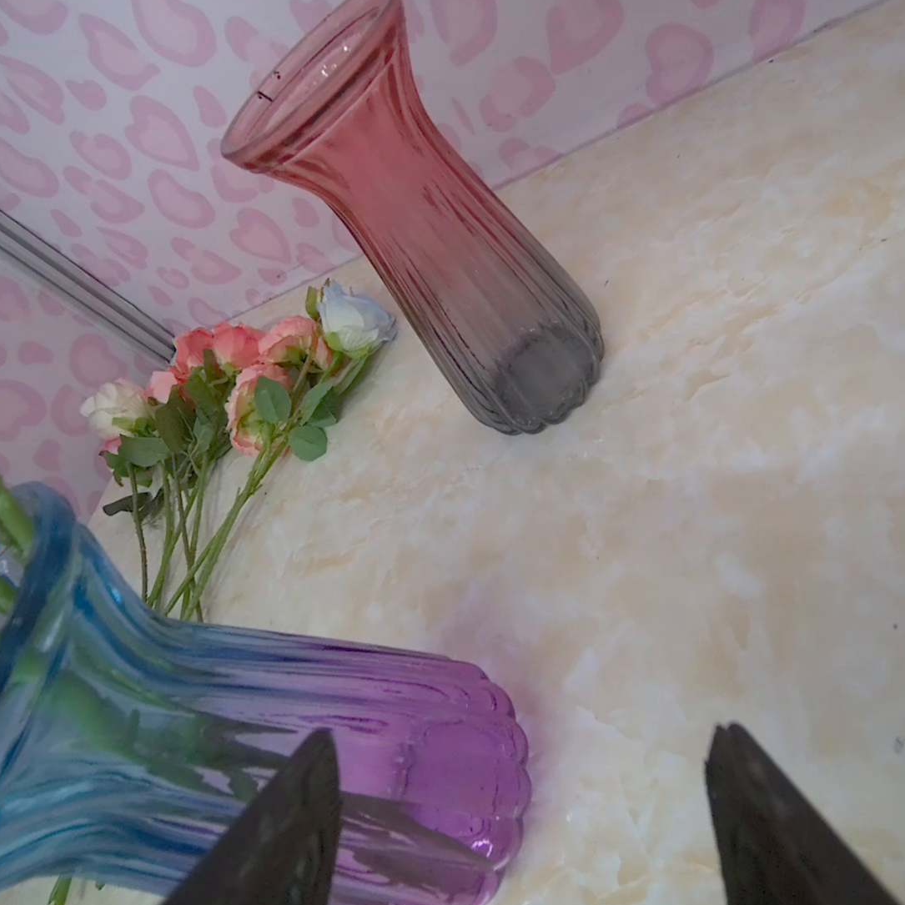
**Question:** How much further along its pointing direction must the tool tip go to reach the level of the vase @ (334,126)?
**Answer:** Looks like 0.185 m.

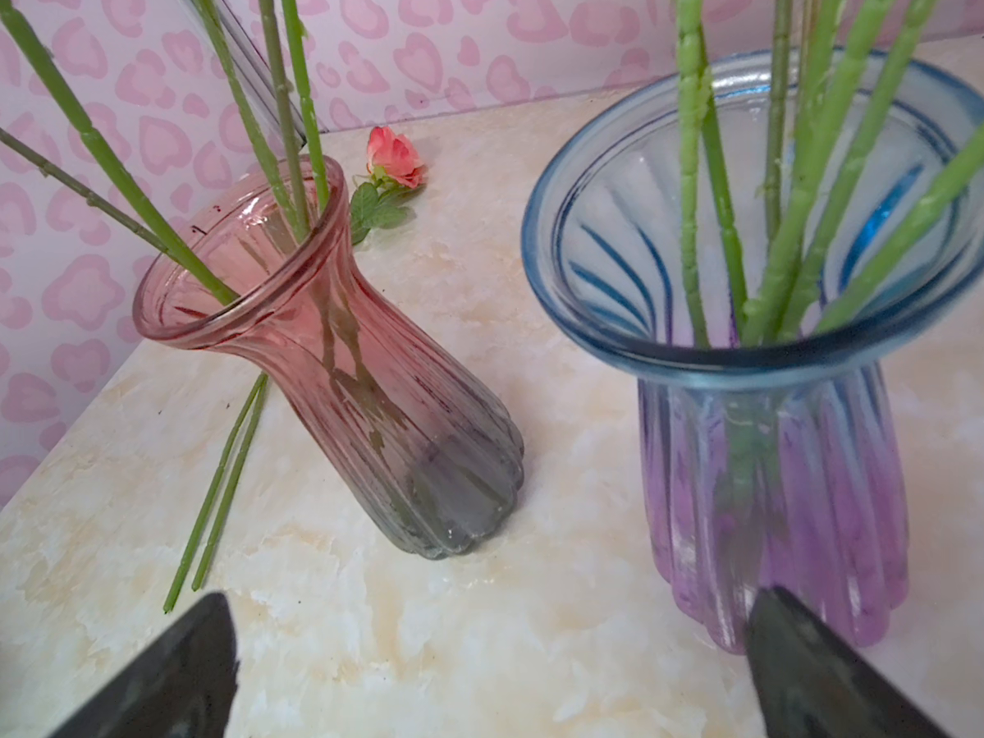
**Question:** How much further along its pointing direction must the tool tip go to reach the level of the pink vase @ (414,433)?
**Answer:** Looks like 0.159 m.

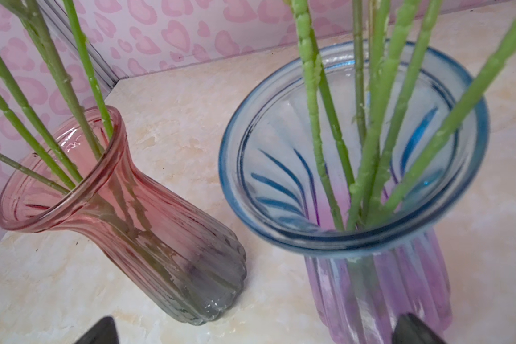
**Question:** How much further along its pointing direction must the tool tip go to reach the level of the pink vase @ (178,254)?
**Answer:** Looks like 0.138 m.

